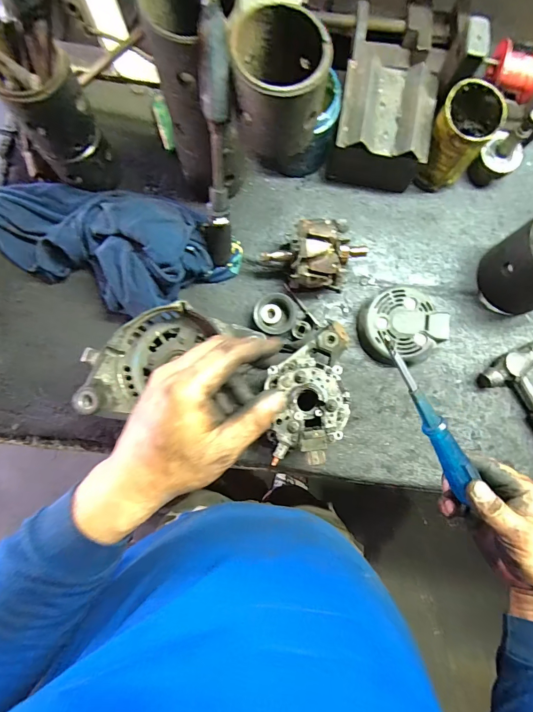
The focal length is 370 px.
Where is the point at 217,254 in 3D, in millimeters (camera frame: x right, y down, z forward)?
(-65, -133, 520)

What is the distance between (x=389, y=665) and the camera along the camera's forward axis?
0.224 metres

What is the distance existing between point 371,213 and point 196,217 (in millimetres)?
256

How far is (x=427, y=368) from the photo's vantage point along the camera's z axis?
1.765 ft

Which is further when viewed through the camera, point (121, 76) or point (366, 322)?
point (121, 76)

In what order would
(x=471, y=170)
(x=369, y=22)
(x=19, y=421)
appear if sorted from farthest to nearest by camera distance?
1. (x=369, y=22)
2. (x=471, y=170)
3. (x=19, y=421)

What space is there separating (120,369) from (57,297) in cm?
24.1

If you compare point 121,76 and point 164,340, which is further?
point 121,76

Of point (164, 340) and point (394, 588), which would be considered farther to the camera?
point (394, 588)

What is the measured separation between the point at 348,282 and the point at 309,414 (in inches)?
8.56

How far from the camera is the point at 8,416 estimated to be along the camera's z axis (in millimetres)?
509

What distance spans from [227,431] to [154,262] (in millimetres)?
299

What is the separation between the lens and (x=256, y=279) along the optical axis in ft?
1.840

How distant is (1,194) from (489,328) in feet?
2.270

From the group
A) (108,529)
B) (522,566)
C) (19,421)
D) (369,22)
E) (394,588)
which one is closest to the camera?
(108,529)

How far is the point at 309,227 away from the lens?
482 millimetres

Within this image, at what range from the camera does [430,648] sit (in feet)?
3.804

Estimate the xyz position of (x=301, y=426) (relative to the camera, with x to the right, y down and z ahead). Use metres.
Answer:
(0.043, 0.085, 0.432)

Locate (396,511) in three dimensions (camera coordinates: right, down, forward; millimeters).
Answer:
(457, 548, 1240)

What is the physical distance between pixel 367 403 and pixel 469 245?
11.24 inches

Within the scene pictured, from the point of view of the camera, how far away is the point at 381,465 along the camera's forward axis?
0.511 m

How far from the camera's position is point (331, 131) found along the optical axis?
52.7 cm

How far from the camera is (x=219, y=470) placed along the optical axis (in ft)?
0.855
